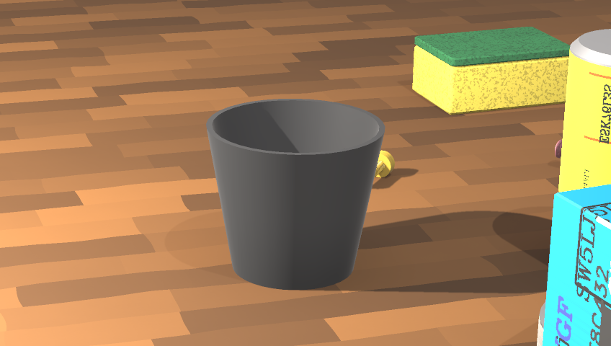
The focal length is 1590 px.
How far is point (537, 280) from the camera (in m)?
0.821
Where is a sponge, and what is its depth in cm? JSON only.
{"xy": [491, 69], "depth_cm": 108.0}
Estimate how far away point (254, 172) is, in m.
0.774
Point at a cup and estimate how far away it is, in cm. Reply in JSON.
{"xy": [294, 194], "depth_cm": 77.5}
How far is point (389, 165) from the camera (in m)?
0.957
